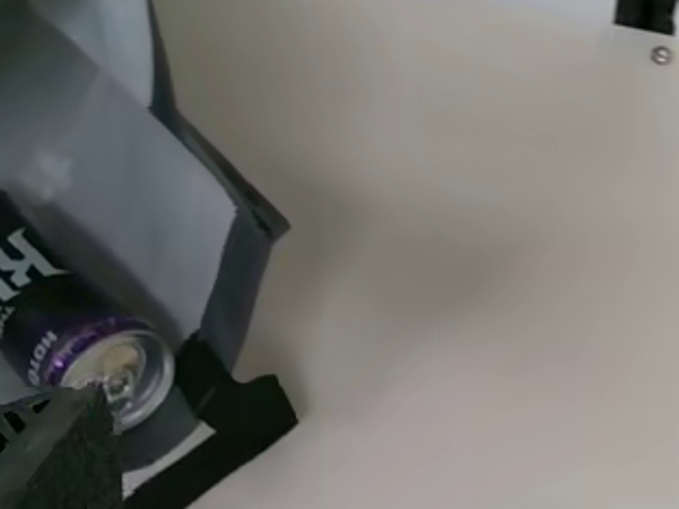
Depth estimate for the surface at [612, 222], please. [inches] 18.8 inches
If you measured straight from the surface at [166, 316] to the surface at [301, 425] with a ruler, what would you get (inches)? 3.6 inches
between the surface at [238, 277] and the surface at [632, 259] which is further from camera the surface at [632, 259]
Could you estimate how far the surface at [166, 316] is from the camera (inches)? 16.5 inches
